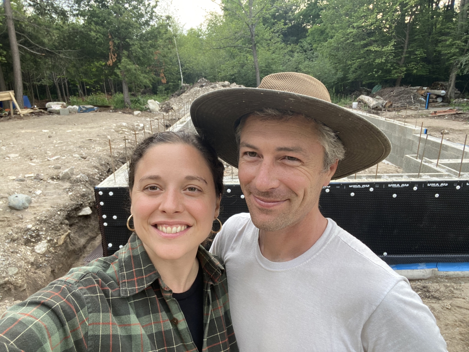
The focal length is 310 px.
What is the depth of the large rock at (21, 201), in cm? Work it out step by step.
Opposite edges: (8, 201), (31, 201)
True size ≈ 37.6 cm
Size in pixels = 31 - 8 = 23 px
Distance = focal length × true size / size in pixels = 310 × 37.6 / 23 = 506.8 cm
